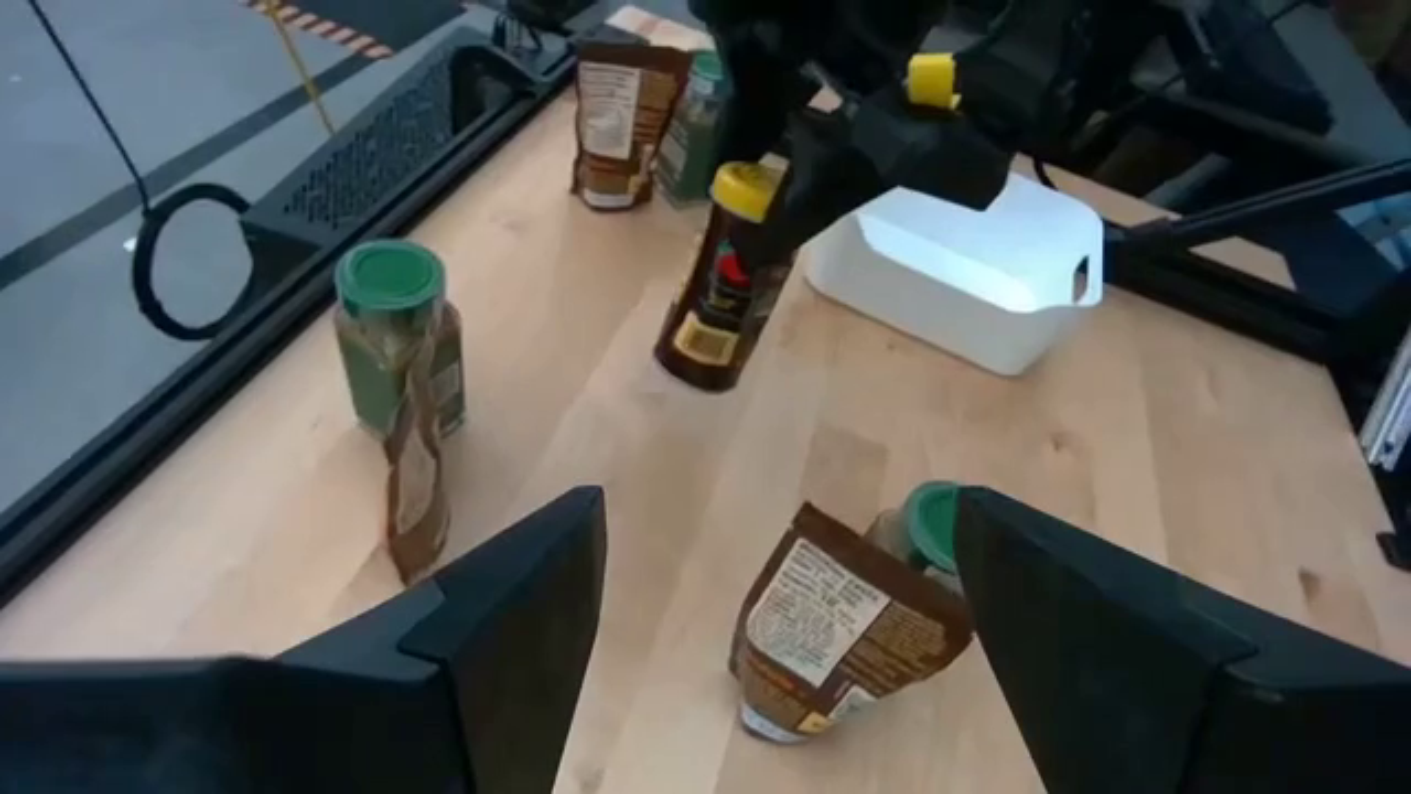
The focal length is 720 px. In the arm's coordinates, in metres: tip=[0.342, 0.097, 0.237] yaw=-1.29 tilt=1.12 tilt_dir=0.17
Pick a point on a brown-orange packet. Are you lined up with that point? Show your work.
Brown-orange packet: pixel (838, 629)
Going straight down, the gripper lands: below the image
Gap right in the image ≈ 0.075 m
Gap up in the image ≈ 0.066 m
Image right, in the arm's axes = (cos(yaw), sin(yaw)) = (cos(-1.29), sin(-1.29)) = (0.277, -0.961)
Image up, in the arm's axes = (-sin(yaw), cos(yaw)) = (0.961, 0.277)
Move = gap right × image right + gap up × image up = 0.075 × (0.277, -0.961) + 0.066 × (0.961, 0.277) = (0.084, -0.054) m
New position = tip + move = (0.342, 0.097) + (0.084, -0.054) = (0.426, 0.043) m
Length of the move = √(0.084² + (-0.054)²) = 0.100 m
Lined up (within 0.02 m)? 0.100 ≥ 0.02, so no
